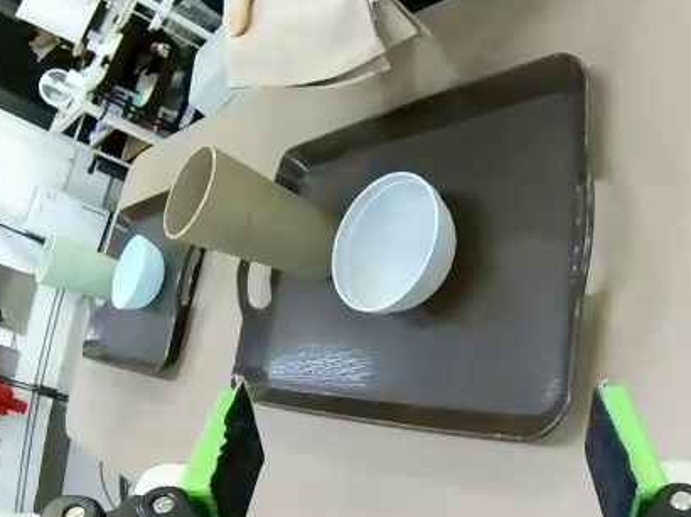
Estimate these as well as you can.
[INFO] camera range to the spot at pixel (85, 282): 92.8 centimeters
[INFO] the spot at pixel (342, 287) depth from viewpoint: 49.7 centimeters
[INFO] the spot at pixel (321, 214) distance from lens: 57.5 centimeters
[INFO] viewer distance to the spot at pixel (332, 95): 71.1 centimeters
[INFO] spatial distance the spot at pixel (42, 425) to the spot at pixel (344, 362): 418.0 centimeters
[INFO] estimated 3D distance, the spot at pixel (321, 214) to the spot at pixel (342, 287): 10.3 centimeters
